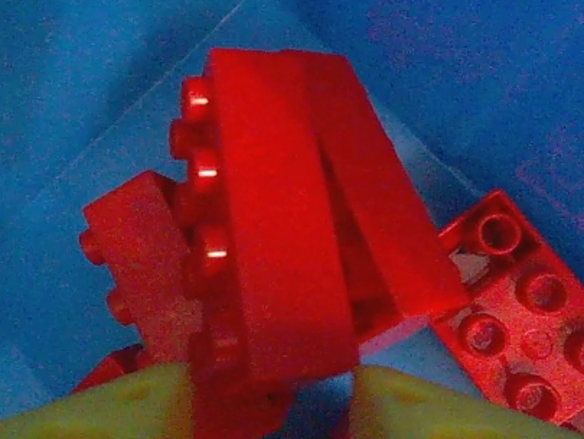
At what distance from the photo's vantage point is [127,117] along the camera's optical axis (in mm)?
153

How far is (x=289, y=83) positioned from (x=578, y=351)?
0.267 feet

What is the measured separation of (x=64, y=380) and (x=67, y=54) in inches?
3.55

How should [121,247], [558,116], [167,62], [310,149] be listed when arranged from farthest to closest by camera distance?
1. [167,62]
2. [121,247]
3. [310,149]
4. [558,116]

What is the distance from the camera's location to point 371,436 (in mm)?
77

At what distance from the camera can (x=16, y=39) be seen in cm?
10.4

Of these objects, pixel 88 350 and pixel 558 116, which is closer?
pixel 558 116

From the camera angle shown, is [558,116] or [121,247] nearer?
[558,116]

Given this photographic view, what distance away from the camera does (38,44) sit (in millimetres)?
109

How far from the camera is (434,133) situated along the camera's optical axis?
13.3cm

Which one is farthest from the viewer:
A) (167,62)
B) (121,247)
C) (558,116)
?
(167,62)

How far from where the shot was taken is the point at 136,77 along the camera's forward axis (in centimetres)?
14.3

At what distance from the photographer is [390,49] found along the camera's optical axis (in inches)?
4.52

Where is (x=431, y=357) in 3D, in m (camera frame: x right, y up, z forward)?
(0.035, -0.034, 0.144)

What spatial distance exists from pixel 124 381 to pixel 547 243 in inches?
3.60

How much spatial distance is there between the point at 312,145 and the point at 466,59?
0.03 metres

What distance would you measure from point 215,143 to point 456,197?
71 mm

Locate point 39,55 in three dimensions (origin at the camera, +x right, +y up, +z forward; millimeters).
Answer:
(-52, 34, 112)

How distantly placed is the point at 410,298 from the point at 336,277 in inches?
0.52

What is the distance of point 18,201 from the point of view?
15.0 centimetres

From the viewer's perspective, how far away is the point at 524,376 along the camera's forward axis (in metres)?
0.12

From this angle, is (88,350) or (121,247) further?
(88,350)

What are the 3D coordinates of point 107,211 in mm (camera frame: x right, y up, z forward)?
(-42, 2, 125)
